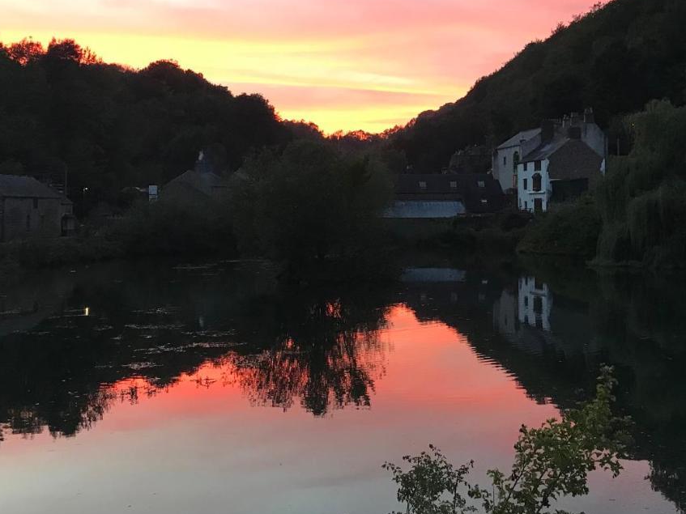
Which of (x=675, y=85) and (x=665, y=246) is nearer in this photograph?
(x=665, y=246)

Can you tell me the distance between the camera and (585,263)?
50399 mm

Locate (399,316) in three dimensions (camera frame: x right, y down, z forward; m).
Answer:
(2.12, 2.24, 30.84)

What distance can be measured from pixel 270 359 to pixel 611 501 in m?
12.4

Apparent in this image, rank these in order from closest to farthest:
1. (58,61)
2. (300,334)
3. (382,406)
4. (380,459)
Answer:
(380,459) → (382,406) → (300,334) → (58,61)

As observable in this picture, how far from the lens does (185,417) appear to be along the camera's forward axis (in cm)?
1625

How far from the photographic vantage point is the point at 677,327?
85.5ft

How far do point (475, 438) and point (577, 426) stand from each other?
30.0 ft

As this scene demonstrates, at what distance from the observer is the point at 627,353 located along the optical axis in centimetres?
2195

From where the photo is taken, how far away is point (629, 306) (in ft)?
103

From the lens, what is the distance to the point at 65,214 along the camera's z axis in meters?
65.0

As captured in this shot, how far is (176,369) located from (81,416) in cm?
473

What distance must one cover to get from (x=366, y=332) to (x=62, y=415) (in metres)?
12.6

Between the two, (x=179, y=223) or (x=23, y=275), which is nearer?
(x=23, y=275)

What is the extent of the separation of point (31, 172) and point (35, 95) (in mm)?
7925

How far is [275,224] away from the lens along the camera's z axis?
4168 cm

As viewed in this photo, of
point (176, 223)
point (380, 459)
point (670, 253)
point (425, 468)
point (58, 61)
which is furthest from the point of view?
point (58, 61)

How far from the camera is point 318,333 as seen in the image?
1054 inches

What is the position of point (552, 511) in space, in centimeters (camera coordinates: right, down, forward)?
(263, 319, 1031)

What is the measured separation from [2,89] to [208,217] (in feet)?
79.6

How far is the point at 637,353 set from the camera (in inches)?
864

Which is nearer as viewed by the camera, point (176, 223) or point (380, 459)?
point (380, 459)

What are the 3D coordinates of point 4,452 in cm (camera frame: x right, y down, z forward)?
(-565, 326, 1369)
